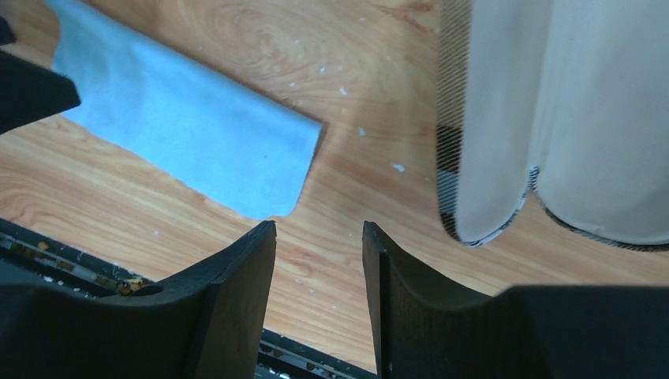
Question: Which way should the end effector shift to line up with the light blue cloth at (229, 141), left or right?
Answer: left

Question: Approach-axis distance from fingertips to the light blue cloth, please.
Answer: 5.0 cm

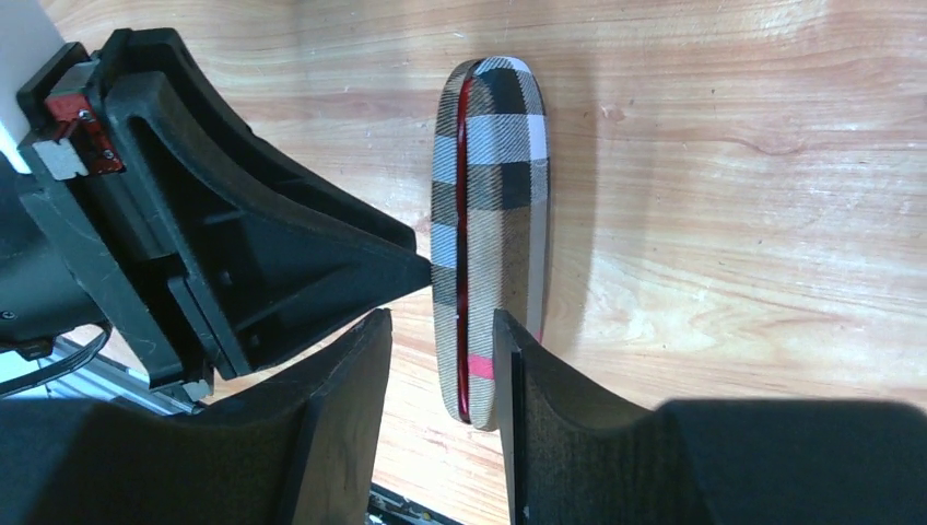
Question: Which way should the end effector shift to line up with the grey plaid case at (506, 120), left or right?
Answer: right

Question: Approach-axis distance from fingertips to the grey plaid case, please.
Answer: 6.5 cm

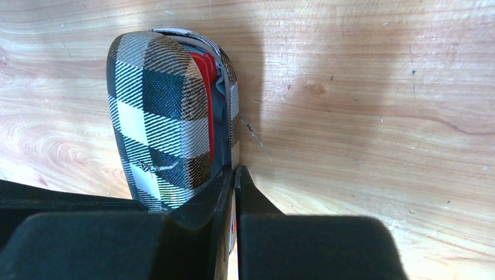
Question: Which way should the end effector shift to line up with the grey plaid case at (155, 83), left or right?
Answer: left

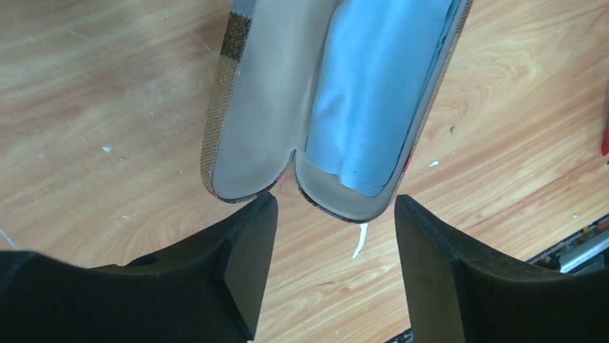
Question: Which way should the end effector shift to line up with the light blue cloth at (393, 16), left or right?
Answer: right

